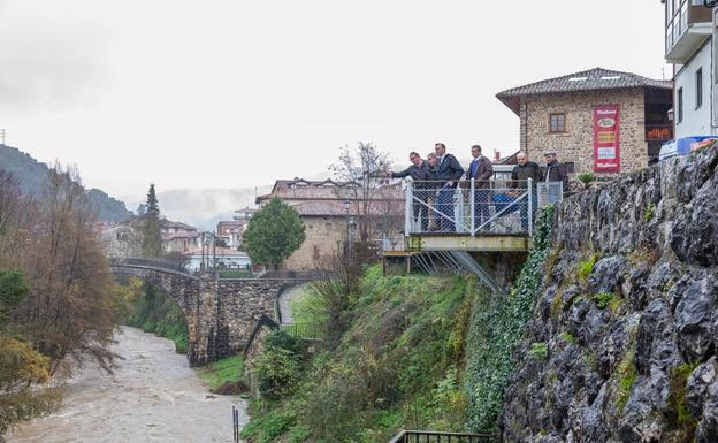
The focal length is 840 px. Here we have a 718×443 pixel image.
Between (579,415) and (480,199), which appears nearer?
(579,415)

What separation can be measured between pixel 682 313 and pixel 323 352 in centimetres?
2165

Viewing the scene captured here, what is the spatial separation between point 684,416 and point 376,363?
508 inches

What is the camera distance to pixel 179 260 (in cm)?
7938

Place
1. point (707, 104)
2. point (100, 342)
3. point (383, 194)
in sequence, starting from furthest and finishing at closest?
point (383, 194)
point (100, 342)
point (707, 104)

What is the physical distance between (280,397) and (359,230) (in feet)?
48.5

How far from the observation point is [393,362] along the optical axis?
18000 mm

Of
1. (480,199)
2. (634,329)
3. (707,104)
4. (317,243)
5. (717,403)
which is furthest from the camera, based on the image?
(317,243)

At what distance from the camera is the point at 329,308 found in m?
28.3

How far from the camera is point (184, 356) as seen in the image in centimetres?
5262

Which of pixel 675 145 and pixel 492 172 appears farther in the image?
pixel 492 172

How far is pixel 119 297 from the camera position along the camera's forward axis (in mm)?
44531

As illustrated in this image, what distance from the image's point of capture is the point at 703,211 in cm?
575

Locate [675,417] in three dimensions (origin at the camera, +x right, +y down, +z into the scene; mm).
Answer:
(2117, 1313, 5621)

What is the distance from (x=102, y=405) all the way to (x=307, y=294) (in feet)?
47.1

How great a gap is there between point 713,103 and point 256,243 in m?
47.6

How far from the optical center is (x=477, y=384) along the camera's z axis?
12.9 m

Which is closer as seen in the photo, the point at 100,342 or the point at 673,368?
the point at 673,368

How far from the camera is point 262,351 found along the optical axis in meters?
32.8

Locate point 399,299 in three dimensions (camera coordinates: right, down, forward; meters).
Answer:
(1.11, 2.14, 23.09)

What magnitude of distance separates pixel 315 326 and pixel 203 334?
22441 mm

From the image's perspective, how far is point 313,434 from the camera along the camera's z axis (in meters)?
19.4

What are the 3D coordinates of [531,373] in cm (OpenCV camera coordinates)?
(208, 184, 1016)
